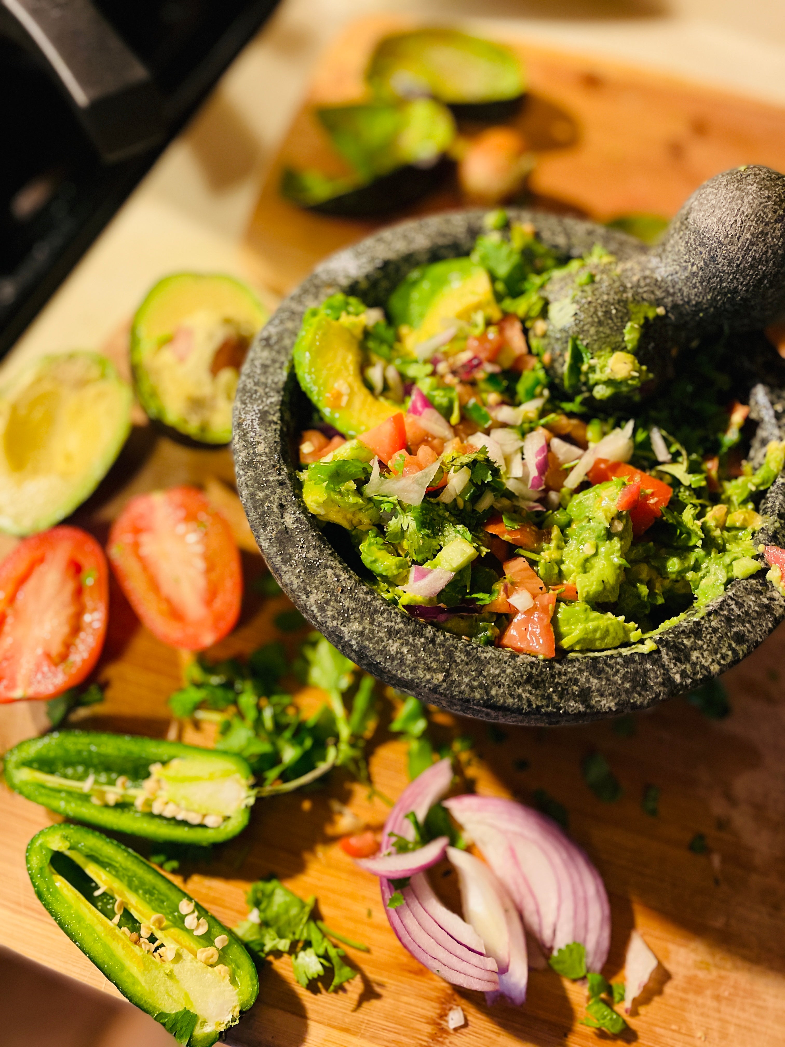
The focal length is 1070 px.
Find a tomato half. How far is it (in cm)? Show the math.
Pixel: (178, 566)
Edge pixels: (149, 495), (209, 644)
Apparent size = √((209 - 149)² + (644 - 495)²) = 161 px
Real size ≈ 6.2 cm
Distance = focal length × real size / apparent size = 1070 × 6.2 / 161 = 41.2 cm
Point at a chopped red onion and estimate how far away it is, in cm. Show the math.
Pixel: (540, 873)
Edge pixels: (471, 796), (607, 953)
Apparent size = √((607 - 471)² + (953 - 796)²) = 208 px
Real size ≈ 7.2 cm
Distance = focal length × real size / apparent size = 1070 × 7.2 / 208 = 37.0 cm
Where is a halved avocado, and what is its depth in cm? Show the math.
Pixel: (377, 157)
Edge pixels: (289, 199), (452, 119)
Apparent size = √((452 - 289)² + (199 - 119)²) = 182 px
Real size ≈ 8.6 cm
Distance = focal length × real size / apparent size = 1070 × 8.6 / 182 = 50.6 cm
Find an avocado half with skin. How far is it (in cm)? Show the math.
Pixel: (194, 352)
Edge pixels: (179, 438), (206, 274)
Apparent size = √((206 - 179)² + (438 - 274)²) = 166 px
Real size ≈ 6.6 cm
Distance = focal length × real size / apparent size = 1070 × 6.6 / 166 = 42.5 cm
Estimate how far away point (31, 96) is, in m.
0.563
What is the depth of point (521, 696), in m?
0.311
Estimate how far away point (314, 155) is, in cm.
53.1
